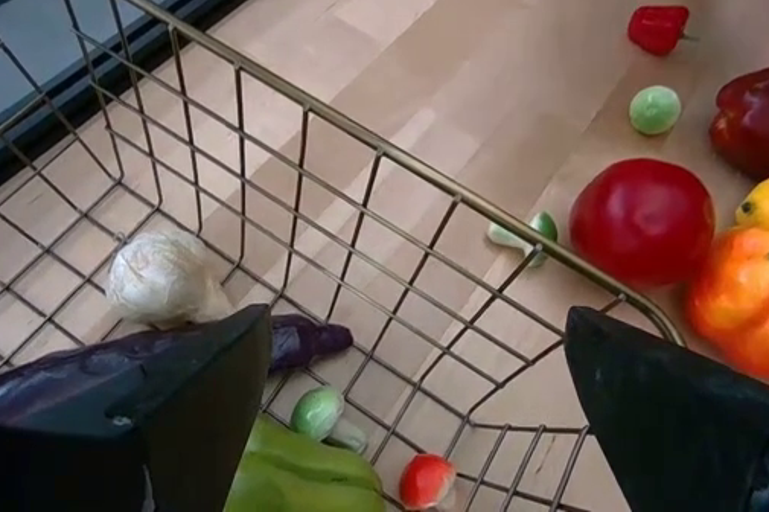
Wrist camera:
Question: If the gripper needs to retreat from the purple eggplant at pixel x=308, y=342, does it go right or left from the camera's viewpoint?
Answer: right

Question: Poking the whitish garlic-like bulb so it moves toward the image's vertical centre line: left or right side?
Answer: left

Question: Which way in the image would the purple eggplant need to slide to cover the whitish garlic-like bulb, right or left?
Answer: left

